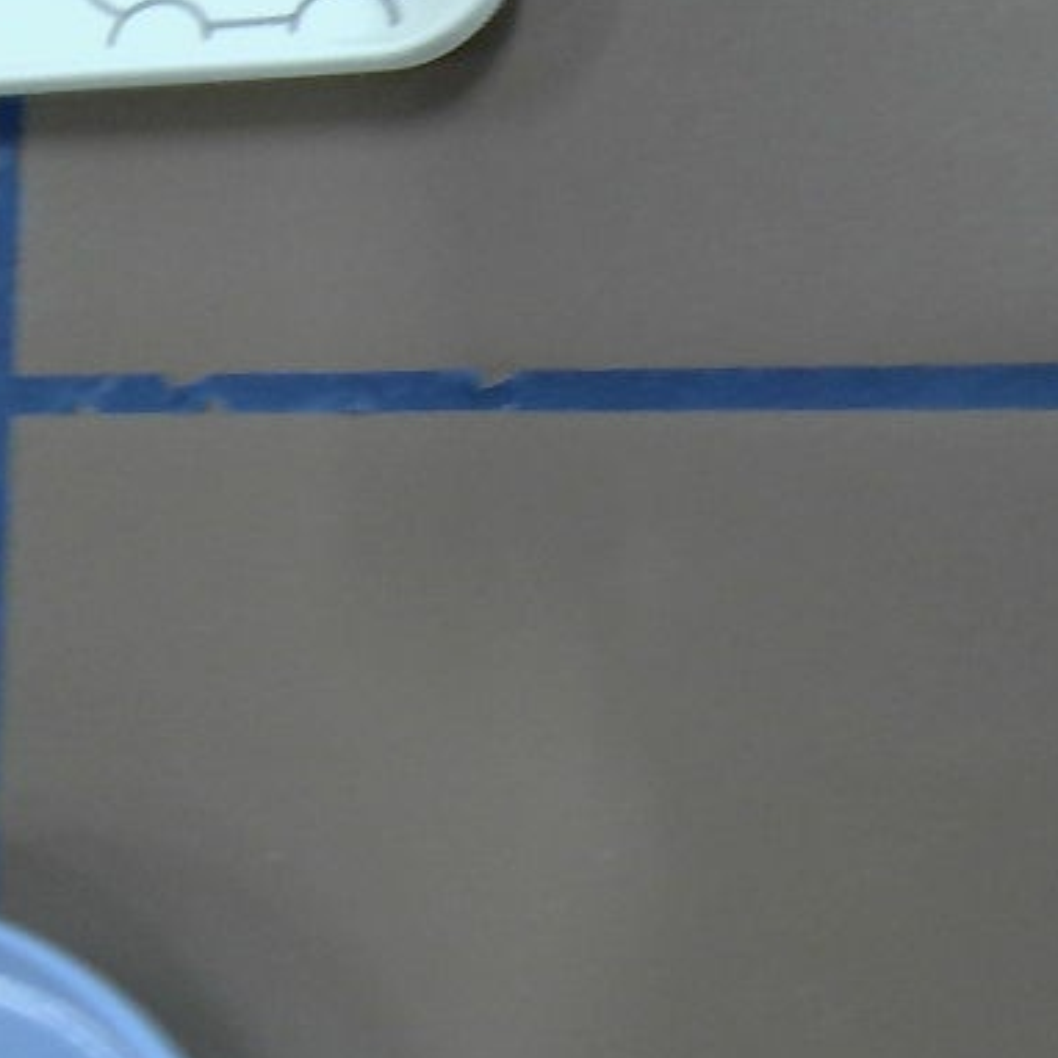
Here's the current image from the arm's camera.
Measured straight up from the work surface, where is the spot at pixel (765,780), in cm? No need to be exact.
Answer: 0 cm
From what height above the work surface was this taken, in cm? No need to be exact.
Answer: 29 cm
